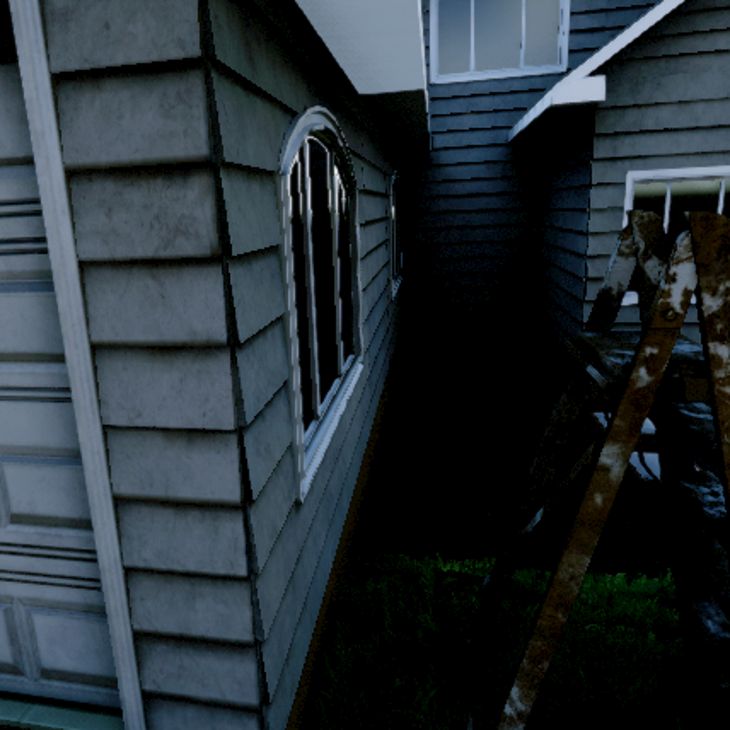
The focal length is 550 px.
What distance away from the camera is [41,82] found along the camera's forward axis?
4.45ft

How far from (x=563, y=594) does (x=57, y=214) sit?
2.00 metres

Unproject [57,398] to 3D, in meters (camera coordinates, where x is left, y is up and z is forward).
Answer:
(1.05, -0.11, 1.79)

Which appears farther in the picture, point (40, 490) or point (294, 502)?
point (294, 502)

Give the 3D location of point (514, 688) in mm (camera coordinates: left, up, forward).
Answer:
(-516, -1139, 2050)

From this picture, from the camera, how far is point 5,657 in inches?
84.5

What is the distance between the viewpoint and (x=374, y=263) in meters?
5.02

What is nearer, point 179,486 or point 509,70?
point 179,486

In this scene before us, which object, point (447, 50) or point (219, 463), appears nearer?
point (219, 463)

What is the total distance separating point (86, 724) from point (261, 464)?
1310mm

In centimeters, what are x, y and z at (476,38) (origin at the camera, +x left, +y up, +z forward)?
(-168, 502, 825)

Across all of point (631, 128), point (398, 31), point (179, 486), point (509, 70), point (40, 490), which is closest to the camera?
point (179, 486)

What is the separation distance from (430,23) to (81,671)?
9112 mm

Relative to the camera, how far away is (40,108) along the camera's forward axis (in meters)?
1.38

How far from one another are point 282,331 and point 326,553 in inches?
55.2

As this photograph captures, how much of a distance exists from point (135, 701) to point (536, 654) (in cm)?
141

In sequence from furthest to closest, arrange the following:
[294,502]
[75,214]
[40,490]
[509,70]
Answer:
[509,70] > [294,502] > [40,490] > [75,214]

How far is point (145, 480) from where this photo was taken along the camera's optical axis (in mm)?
1672

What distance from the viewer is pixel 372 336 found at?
484 centimetres

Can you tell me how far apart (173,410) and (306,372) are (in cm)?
106

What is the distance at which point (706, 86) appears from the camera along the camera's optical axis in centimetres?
550

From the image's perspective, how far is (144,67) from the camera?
4.39ft

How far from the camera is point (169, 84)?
1.34 metres
